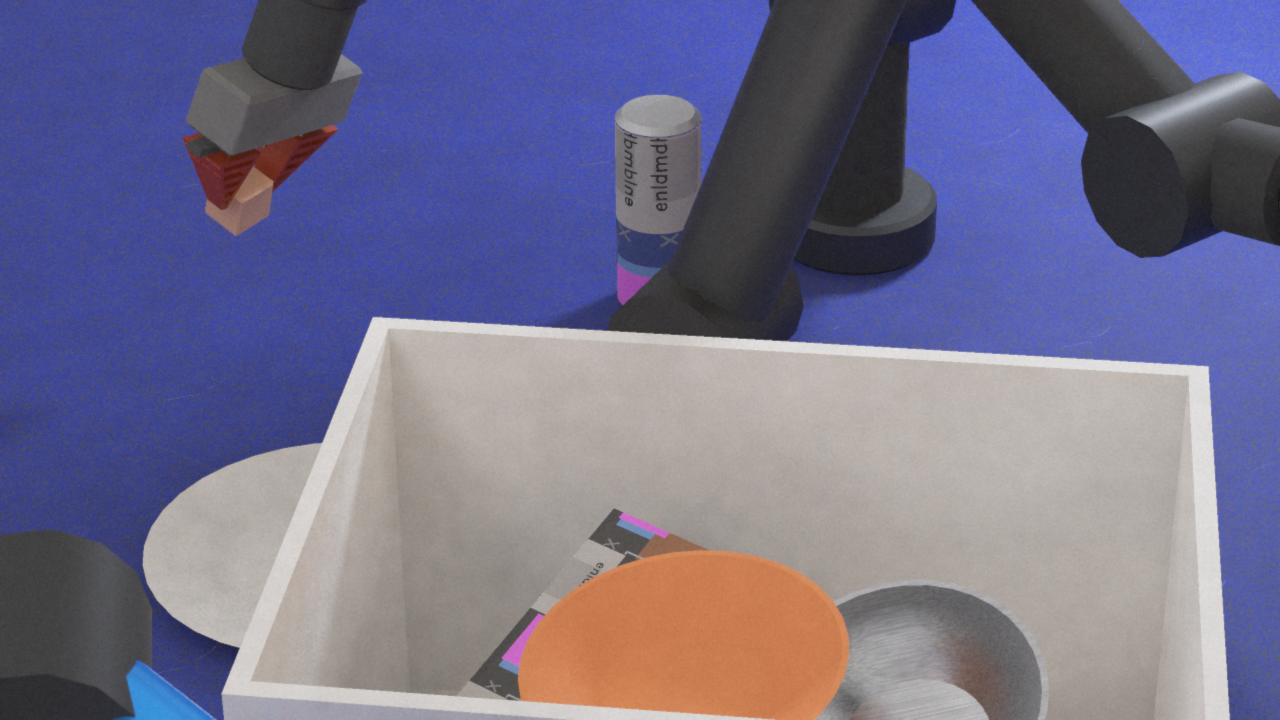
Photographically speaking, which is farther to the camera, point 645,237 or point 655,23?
point 655,23

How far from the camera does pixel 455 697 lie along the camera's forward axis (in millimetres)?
1210

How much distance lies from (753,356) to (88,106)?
0.866 metres

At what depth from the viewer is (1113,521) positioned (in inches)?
57.57

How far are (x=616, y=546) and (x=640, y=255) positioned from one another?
466 millimetres

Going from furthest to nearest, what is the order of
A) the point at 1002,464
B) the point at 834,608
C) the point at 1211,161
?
1. the point at 1211,161
2. the point at 1002,464
3. the point at 834,608

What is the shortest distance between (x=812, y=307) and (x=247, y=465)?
1.275 feet

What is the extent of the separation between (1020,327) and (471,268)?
35.5 centimetres

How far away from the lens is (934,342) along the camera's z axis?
187.0 centimetres

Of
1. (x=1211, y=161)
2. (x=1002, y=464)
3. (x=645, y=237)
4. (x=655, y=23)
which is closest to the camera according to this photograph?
(x=1002, y=464)

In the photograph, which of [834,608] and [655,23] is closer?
[834,608]

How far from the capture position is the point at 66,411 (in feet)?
5.937

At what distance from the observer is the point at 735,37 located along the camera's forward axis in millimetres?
2249

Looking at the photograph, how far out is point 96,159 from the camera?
208.9 centimetres

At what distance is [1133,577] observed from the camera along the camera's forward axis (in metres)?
1.478

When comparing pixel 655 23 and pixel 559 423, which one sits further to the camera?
pixel 655 23

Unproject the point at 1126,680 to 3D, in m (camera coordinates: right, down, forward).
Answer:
(0.243, 0.160, 1.510)

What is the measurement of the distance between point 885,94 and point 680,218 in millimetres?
157

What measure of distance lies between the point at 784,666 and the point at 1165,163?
435 millimetres

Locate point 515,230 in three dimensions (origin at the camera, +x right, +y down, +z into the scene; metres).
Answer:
(-0.082, -0.086, 1.997)

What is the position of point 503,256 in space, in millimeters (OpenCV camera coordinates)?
(-89, -67, 1967)

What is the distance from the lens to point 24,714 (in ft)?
2.993

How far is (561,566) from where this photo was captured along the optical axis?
1.518 m
